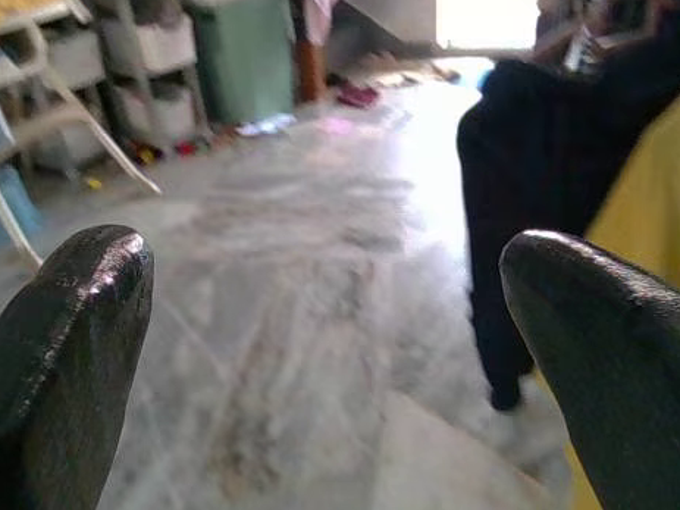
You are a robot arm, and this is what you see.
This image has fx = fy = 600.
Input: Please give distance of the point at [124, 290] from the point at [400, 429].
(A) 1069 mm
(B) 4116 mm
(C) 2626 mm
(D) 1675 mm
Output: (A)
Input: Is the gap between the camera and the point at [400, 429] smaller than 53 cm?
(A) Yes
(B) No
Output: (B)
